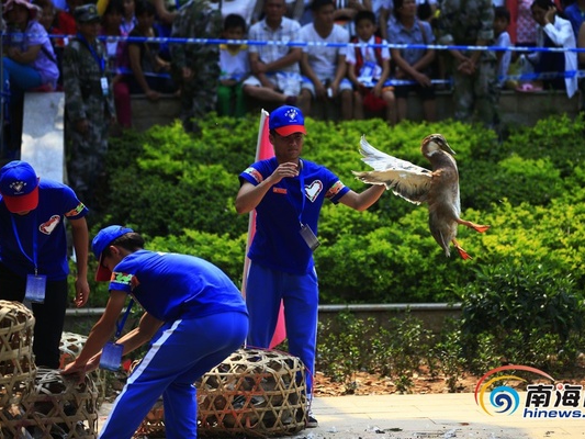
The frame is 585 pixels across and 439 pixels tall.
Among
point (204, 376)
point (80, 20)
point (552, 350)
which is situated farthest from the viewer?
point (80, 20)

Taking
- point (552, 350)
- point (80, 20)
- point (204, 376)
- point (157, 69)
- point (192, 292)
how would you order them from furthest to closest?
point (157, 69), point (80, 20), point (552, 350), point (204, 376), point (192, 292)

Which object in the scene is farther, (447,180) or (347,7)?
(347,7)

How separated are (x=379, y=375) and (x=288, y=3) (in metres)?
7.30

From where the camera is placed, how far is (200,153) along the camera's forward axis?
43.0 feet

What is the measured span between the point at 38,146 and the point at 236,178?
2.14m

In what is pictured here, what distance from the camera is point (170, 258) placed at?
5874 mm

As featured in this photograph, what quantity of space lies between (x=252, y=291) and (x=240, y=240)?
3.59 meters

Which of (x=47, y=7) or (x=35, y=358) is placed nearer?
(x=35, y=358)

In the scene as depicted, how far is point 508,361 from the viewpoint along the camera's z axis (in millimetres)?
8983

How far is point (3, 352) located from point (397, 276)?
531 centimetres

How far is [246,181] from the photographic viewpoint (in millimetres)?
7253

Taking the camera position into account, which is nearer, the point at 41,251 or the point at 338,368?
the point at 41,251

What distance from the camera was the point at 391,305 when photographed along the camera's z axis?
9929 millimetres

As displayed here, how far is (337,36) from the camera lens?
1449 cm

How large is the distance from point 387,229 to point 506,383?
2911 millimetres

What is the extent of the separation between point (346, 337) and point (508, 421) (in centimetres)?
248

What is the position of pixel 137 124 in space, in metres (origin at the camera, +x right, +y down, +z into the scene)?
(-1.94, -1.19, 14.21)

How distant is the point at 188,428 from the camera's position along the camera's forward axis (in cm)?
601

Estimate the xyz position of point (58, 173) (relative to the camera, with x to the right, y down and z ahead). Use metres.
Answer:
(-2.43, -0.47, 11.81)

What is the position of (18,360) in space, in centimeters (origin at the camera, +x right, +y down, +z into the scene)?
(-146, 75, 603)

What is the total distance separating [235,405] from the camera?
689 cm

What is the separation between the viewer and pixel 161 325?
603 cm
